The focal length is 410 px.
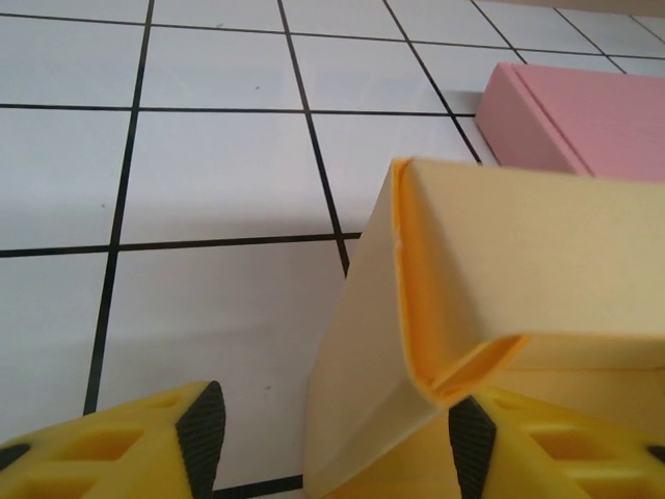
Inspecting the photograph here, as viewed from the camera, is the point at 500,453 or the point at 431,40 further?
the point at 431,40

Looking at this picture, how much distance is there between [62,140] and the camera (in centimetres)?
20.8

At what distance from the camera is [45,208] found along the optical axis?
0.18m

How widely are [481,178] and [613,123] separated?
0.20 m

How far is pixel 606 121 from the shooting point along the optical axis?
22.1 cm

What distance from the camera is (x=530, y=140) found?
0.22m

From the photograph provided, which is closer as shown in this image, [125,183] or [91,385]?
[91,385]

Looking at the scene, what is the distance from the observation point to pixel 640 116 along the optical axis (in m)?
0.23

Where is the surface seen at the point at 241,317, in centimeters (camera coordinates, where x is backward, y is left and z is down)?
(-16.5, 3.6, 2.6)

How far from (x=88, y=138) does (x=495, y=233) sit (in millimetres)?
220

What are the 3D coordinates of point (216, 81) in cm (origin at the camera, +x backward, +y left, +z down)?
(-26.0, 7.2, -10.8)

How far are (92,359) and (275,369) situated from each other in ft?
0.21

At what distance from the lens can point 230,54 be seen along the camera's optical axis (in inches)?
11.11

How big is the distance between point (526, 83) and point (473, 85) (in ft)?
0.26

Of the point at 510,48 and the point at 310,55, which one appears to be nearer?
the point at 310,55

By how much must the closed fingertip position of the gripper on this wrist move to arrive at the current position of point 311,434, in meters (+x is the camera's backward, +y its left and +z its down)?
(-0.038, 0.008, 0.024)

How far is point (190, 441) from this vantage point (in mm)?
76

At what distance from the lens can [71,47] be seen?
25.9 cm

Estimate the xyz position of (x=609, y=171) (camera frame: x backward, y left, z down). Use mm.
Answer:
(-193, -132, -38)

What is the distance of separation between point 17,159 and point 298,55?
0.19m

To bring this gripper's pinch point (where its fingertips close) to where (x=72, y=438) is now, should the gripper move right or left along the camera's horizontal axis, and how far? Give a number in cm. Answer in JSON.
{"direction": "left", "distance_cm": 4.4}

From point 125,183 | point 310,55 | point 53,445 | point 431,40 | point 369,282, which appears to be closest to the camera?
point 53,445

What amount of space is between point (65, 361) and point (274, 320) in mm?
75

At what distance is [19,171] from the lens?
0.631 ft

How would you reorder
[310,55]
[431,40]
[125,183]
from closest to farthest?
[125,183] → [310,55] → [431,40]

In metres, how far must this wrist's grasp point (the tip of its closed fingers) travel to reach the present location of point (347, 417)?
0.005

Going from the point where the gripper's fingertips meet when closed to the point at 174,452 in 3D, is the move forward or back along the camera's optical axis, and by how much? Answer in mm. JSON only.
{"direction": "back", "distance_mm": 25}
